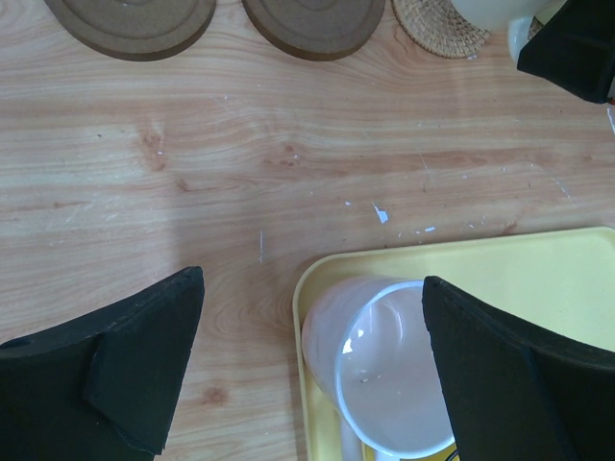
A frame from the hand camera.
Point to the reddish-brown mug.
No reddish-brown mug in this image
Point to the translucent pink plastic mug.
(384,376)
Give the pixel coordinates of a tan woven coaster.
(437,15)
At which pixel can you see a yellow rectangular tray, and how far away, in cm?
(538,269), 31.4 centimeters
